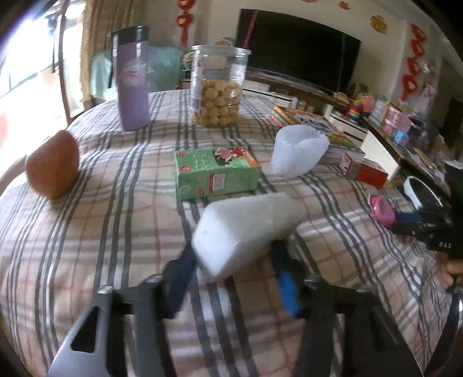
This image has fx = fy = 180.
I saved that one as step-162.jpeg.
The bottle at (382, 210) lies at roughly 7.0 inches from the camera.
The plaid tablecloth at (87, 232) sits 4.9 inches from the camera.
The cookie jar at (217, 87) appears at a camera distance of 10.1 inches.
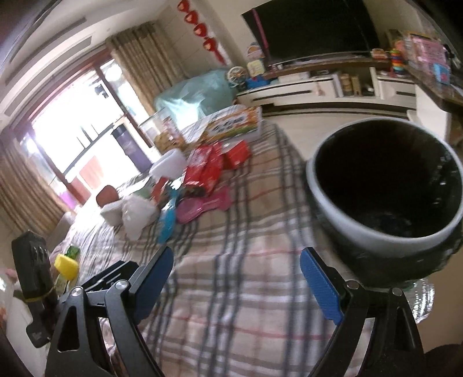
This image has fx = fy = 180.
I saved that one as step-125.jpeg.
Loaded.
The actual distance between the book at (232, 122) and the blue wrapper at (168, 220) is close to 12.0 inches.
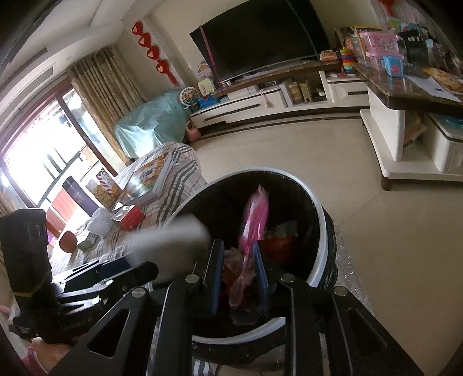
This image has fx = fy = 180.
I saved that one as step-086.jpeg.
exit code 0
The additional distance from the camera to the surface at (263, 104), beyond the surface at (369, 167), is 28.2 inches.
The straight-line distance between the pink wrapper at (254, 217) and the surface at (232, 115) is 70.2 inches.
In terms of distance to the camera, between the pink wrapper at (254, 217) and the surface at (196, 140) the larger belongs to the surface at (196, 140).
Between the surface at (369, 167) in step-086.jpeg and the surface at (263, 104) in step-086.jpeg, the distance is 43.0 inches.
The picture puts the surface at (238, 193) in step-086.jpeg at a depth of 9.5 inches.
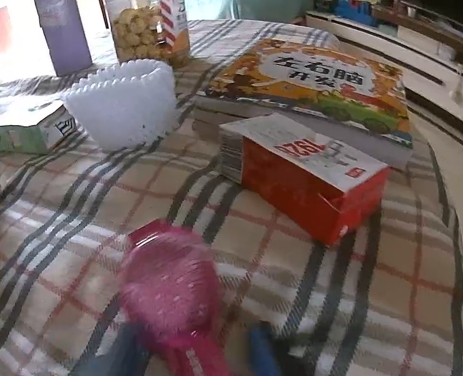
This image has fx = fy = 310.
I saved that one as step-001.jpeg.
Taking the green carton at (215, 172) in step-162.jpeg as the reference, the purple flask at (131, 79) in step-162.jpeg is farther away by 1.6 inches.
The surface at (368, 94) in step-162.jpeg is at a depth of 48.6 inches.
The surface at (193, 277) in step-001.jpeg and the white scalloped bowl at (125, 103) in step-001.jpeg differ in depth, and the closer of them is the surface at (193, 277) in step-001.jpeg.
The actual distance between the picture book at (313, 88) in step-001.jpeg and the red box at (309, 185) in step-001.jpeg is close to 5.2 inches.
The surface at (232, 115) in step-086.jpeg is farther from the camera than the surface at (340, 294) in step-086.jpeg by 63.9 inches.
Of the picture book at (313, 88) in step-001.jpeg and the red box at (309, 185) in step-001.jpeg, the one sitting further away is the picture book.
